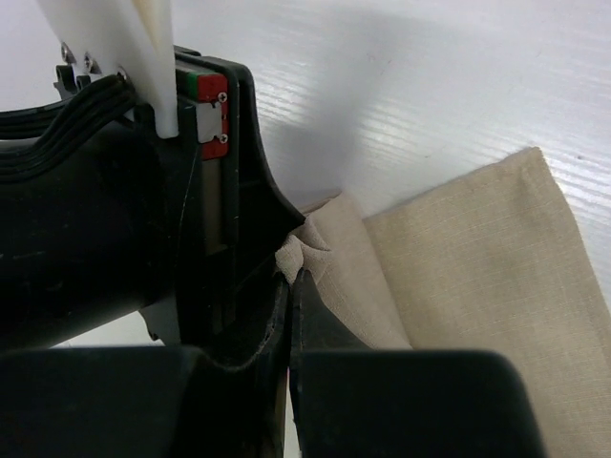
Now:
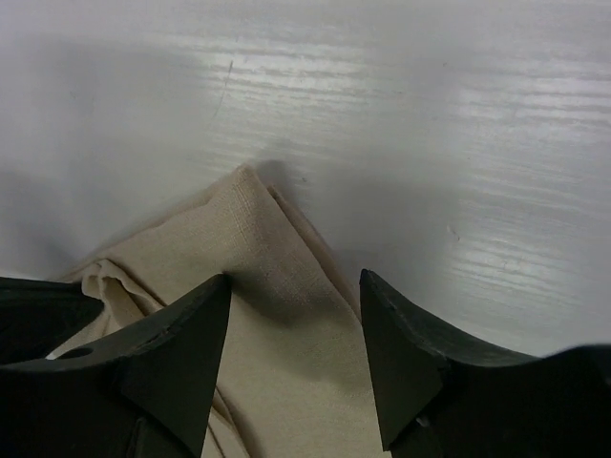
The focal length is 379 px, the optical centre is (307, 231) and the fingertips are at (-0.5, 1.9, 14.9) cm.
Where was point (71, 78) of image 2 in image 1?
[373, 43]
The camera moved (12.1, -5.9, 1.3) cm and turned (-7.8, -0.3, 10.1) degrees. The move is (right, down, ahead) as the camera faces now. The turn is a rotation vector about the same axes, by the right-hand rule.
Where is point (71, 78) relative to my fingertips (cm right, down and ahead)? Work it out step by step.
Same point in image 1: (373, 43)
Lens distortion: small
With the camera's turn undone = (373, 43) rotated by (7.8, 0.3, -10.1) degrees = (339, -36)
Disparity in x = 339 − 71 = 268 px
Pixels from centre = 339 − 307 = 32 px
Depth = (focal length × move right − pixels from centre × move ahead) ÷ disparity = (379 × 12.1 − 32 × 1.3) ÷ 268 = (4585.9 − 41.6) ÷ 268 = 4544.3 ÷ 268 = 17.0 cm
Right of the camera ≈ -10.8 cm
Down from the camera ≈ -7.0 cm
Offset = (right, down, depth) − fingertips = (-10.8, -7.0, 17.0) − (-0.5, 1.9, 14.9) = (-10.3, -8.9, 2.1) cm
Would the fingertips close on that exact spot? no
